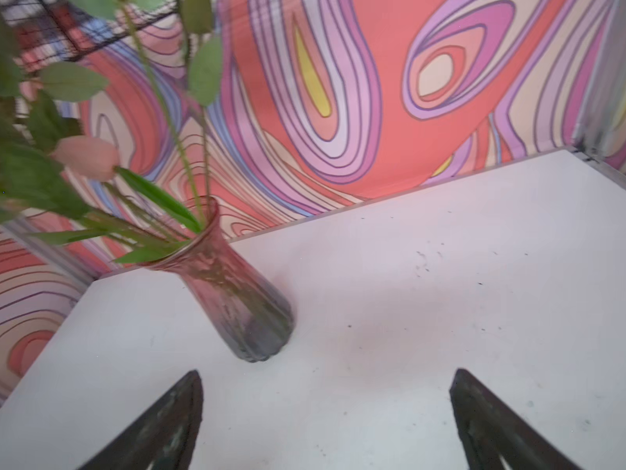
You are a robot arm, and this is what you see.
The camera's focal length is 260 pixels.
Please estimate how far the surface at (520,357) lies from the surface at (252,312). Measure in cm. 31.0cm
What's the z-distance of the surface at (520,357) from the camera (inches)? 10.9in
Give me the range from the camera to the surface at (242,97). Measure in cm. 47.2cm
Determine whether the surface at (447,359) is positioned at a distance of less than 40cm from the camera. Yes
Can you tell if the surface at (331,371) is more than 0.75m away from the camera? No
